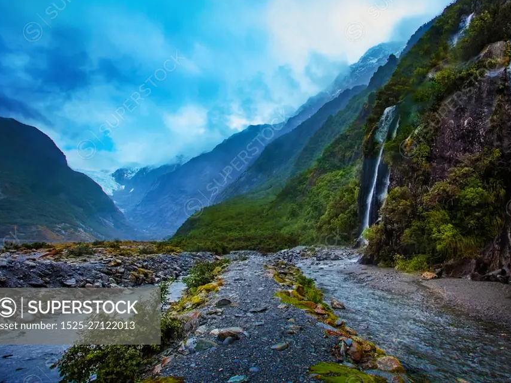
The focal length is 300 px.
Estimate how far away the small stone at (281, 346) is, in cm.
612.5
